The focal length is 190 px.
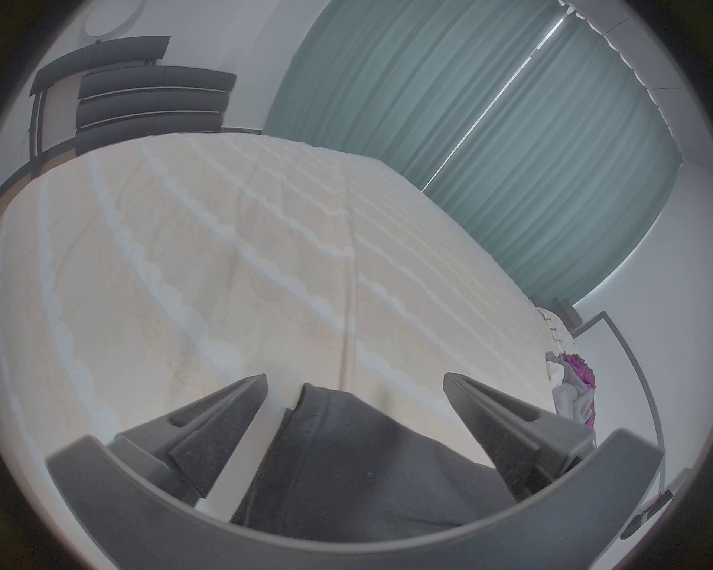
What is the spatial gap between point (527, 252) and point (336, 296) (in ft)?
5.765

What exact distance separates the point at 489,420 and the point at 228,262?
0.608 ft

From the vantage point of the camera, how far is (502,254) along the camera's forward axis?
1.293 meters

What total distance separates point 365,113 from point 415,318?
167.5 cm

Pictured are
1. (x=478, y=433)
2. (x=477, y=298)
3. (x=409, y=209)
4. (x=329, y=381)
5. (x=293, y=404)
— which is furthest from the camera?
(x=409, y=209)

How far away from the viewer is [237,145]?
0.891 ft

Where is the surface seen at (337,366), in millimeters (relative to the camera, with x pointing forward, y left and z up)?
(130, 13, -58)

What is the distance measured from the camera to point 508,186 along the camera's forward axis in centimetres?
105.1

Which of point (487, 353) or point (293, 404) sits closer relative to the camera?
point (293, 404)

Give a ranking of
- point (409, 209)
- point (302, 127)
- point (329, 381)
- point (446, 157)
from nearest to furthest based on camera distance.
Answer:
point (329, 381)
point (409, 209)
point (446, 157)
point (302, 127)

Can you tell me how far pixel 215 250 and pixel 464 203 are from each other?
153.1 centimetres

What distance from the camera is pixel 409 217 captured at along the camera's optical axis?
0.475 metres

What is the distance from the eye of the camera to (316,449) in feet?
0.274

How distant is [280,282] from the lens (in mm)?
151

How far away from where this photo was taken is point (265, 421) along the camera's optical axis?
0.087m

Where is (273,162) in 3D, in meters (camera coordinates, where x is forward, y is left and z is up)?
(0.294, 0.149, 0.220)

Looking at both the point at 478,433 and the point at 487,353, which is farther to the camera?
the point at 487,353

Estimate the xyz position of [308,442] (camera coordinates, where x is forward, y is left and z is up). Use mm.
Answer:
(85, 26, -85)

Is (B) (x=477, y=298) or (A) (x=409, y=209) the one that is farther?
(A) (x=409, y=209)

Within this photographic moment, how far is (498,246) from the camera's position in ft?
4.194

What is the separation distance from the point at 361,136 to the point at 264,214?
154.2 cm

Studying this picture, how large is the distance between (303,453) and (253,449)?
1.07 inches

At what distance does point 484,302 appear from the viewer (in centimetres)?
39.4
